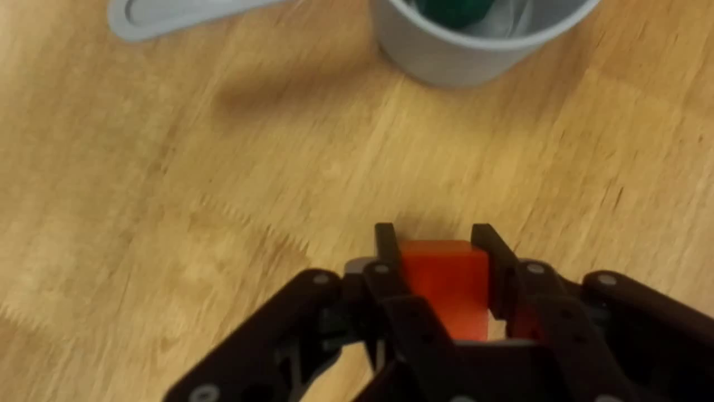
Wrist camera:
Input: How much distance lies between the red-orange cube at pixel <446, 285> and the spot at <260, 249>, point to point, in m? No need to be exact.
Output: 0.09 m
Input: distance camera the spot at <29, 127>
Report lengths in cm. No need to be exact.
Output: 18 cm
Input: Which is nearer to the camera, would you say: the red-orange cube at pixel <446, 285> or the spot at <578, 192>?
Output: The red-orange cube at pixel <446, 285>
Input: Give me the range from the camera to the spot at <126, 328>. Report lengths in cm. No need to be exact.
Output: 18 cm
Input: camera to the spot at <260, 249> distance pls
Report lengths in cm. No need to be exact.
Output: 18 cm
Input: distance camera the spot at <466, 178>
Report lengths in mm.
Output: 187 mm
